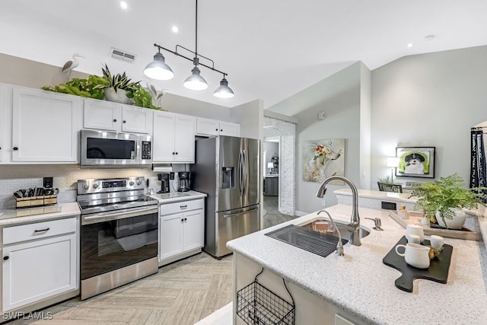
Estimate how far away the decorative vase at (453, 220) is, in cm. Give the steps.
Opposite edges: (435, 217), (465, 217)
Physical size ≈ 21.0 cm
Size in the image = 465 - 435 = 30 px
Focal length ≈ 210 px
Depth = focal length · physical size / size in the image = 210 · 21.0 / 30 = 147.0 cm
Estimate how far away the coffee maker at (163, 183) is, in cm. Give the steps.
Opposite edges: (163, 173), (164, 193)
Physical size ≈ 30.7 cm
Size in the image = √((164 - 163)² + (193 - 173)²) = 20 px
Depth = focal length · physical size / size in the image = 210 · 30.7 / 20 = 322.4 cm
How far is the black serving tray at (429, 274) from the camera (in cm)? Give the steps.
Opposite edges: (382, 260), (451, 260)
Physical size ≈ 32.2 cm
Size in the image = 451 - 382 = 69 px
Depth = focal length · physical size / size in the image = 210 · 32.2 / 69 = 98.0 cm
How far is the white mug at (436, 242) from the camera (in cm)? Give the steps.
Opposite edges: (436, 235), (436, 250)
Physical size ≈ 8.1 cm
Size in the image = 250 - 235 = 15 px
Depth = focal length · physical size / size in the image = 210 · 8.1 / 15 = 113.4 cm
